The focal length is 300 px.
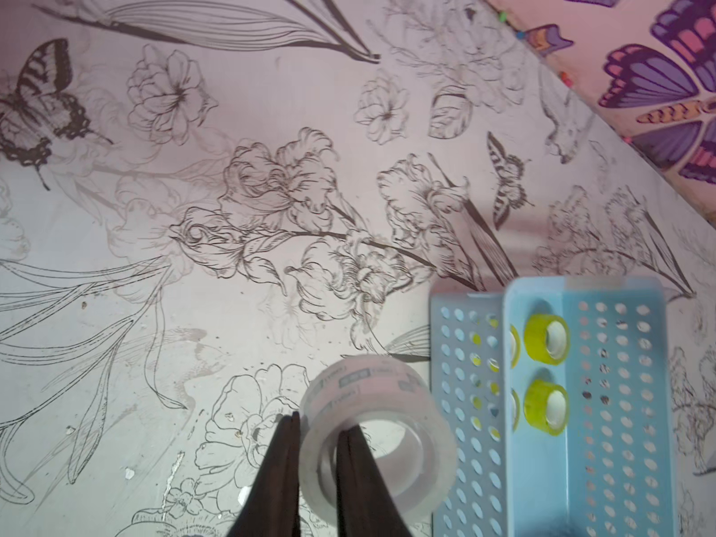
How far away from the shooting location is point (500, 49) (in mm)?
350

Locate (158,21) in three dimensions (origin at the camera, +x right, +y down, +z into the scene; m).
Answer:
(-0.140, -0.162, 0.191)

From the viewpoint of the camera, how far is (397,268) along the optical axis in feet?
0.913

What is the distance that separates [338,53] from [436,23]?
0.121m

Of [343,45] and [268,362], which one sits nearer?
[268,362]

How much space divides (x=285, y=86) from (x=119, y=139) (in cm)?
12.6

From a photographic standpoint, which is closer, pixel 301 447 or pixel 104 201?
pixel 301 447

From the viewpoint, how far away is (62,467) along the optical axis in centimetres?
16.1

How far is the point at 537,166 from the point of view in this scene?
1.222 feet

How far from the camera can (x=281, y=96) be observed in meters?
0.232

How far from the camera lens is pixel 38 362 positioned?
15.6 cm

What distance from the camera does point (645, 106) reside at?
44.1 cm

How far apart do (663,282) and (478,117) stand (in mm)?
384

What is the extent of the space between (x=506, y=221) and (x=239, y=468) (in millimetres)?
332

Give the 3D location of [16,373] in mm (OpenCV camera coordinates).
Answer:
(-199, 58, 151)

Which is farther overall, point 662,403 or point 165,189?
point 662,403

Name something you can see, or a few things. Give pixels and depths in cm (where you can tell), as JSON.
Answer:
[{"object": "storage box", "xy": [621, 372], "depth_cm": 33.5}, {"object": "clear round tape roll", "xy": [369, 386]}]

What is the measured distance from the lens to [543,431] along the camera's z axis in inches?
13.51
